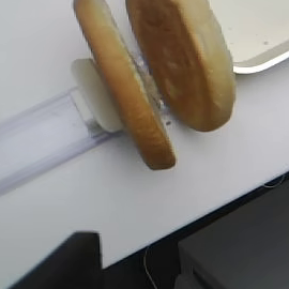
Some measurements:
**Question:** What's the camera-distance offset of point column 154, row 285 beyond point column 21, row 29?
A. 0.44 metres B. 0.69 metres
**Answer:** B.

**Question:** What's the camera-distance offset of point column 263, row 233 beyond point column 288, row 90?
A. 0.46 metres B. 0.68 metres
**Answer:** A.

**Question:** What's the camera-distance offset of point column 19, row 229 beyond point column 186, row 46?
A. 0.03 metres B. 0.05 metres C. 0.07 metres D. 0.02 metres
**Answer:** C.

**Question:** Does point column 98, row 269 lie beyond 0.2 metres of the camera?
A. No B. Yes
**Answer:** A.

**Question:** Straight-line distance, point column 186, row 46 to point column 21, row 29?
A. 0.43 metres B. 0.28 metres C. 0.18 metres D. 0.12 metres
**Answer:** D.

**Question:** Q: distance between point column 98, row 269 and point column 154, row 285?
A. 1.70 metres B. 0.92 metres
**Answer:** B.

